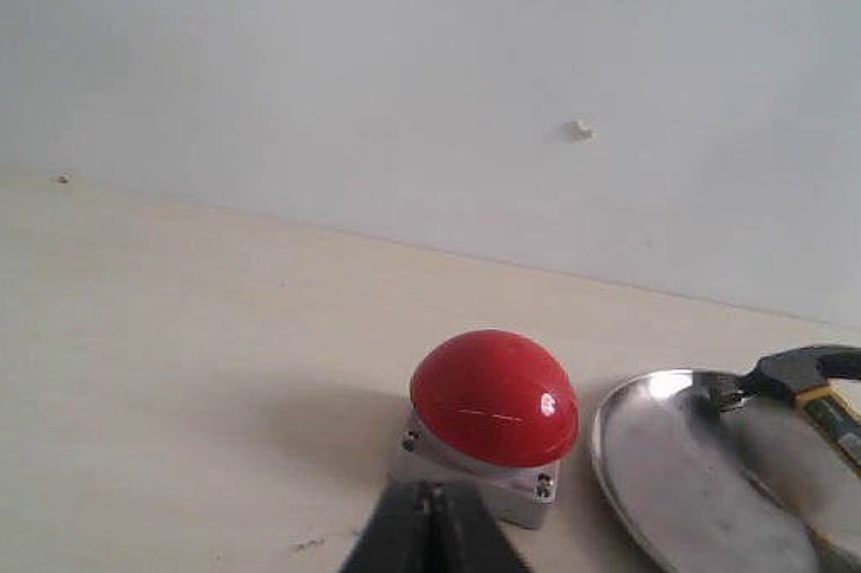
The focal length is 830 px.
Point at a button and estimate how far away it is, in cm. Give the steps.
Location: (495, 397)
Endpoints: (409, 392), (571, 448)
Apparent size = √((571 - 409)² + (448 - 392)²) = 171 px
Actual size ≈ 7.8 cm
Depth = focal length · actual size / apparent size = 830 · 7.8 / 171 = 37.9 cm
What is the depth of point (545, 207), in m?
0.663
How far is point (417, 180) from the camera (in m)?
0.651
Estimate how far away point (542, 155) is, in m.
0.637
